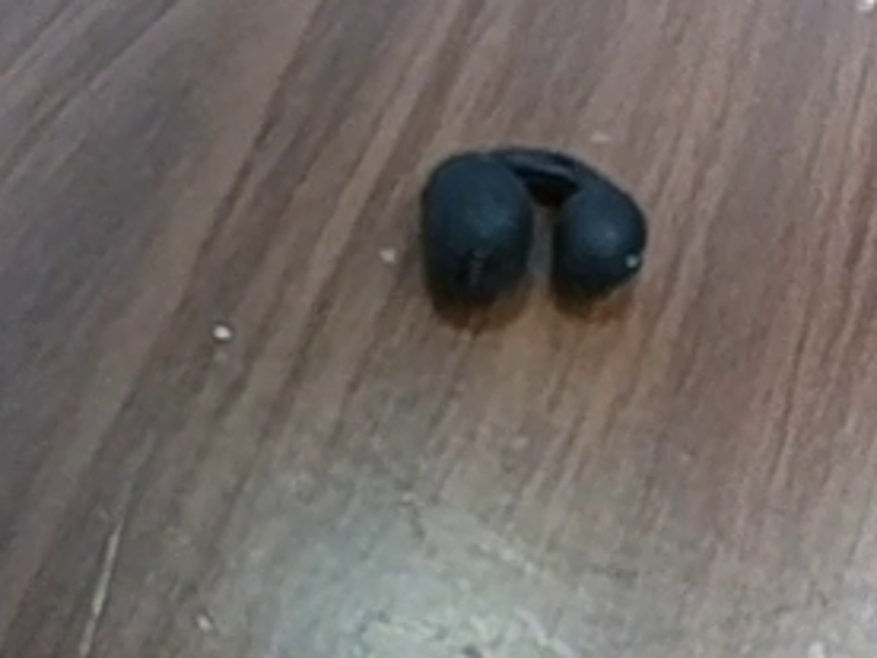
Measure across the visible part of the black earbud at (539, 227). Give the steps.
Physical size ≈ 2.6 cm
Edge pixels: (424, 227), (646, 227)
Size in pixels = 646 - 424 = 222 px
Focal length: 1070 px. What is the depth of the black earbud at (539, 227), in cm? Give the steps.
Depth = focal length · physical size / size in pixels = 1070 · 2.6 / 222 = 12.5 cm
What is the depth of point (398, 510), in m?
0.117
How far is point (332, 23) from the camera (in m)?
0.153
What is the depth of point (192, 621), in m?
0.111
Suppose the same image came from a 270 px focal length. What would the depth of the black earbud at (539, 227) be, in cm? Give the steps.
Depth = focal length · physical size / size in pixels = 270 · 2.6 / 222 = 3.2 cm
